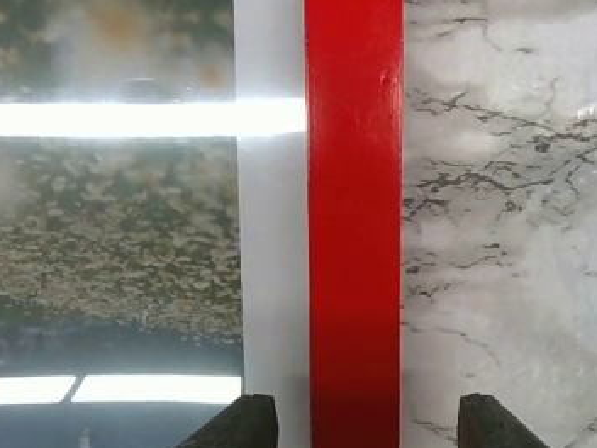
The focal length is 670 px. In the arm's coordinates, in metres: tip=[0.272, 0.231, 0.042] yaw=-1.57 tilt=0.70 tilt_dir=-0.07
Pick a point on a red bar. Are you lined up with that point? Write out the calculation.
Red bar: at (353, 170)
Where the gripper would land, going straight down: (367, 408)
Gap right in the image ≈ -0.002 m
Gap up in the image ≈ 0.054 m
Image right, in the arm's axes = (cos(yaw), sin(yaw)) = (cos(-1.57), sin(-1.57)) = (0.001, -1.000)
Image up, in the arm's axes = (-sin(yaw), cos(yaw)) = (1.000, 0.001)
Move = gap right × image right + gap up × image up = -0.002 × (0.001, -1.000) + 0.054 × (1.000, 0.001) = (0.054, 0.002) m
Target = tip + move = (0.272, 0.231) + (0.054, 0.002) = (0.326, 0.233) m
Length of the move = √(0.054² + 0.002²) = 0.054 m
Lined up (within 0.02 m)? 0.054 ≥ 0.02, so no
